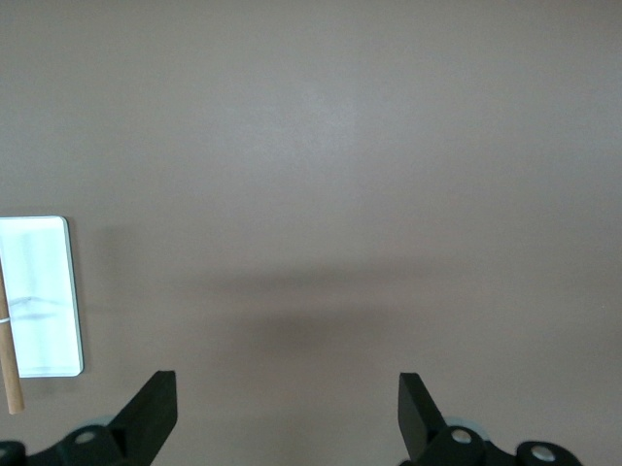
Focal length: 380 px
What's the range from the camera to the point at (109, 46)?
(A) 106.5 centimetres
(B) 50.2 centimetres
B
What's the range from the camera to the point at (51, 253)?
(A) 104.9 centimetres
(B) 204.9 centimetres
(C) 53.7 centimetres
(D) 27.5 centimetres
C
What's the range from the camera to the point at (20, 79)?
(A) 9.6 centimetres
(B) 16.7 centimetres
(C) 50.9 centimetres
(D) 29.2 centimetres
C
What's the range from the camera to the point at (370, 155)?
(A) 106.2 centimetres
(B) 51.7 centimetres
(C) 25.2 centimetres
B
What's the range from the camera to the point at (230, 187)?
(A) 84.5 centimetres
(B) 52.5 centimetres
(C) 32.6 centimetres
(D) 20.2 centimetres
B
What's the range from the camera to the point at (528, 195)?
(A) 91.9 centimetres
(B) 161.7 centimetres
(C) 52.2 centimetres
C
